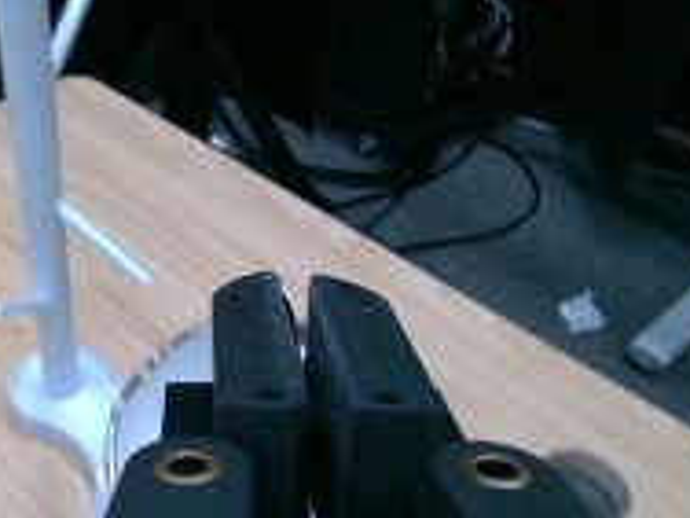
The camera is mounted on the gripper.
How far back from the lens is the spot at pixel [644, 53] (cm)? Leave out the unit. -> 167.6
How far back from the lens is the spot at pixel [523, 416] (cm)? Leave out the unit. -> 47.7
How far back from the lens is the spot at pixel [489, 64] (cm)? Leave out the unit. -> 200.9
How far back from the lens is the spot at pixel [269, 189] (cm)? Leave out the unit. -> 62.2
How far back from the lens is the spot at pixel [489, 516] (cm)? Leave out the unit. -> 6.8
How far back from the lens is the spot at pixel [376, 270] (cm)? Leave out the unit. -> 56.4
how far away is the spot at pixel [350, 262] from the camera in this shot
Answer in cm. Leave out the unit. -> 56.5
